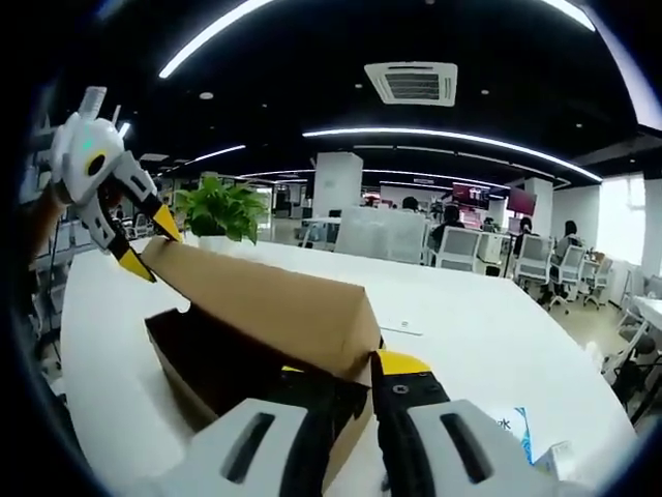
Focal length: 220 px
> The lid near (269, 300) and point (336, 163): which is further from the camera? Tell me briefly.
Between the lid near (269, 300) and point (336, 163), the one lying at greater depth is point (336, 163).
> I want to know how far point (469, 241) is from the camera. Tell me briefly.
From the viewpoint of this photo, point (469, 241) is 209 centimeters away.
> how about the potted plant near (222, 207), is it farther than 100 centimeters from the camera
No
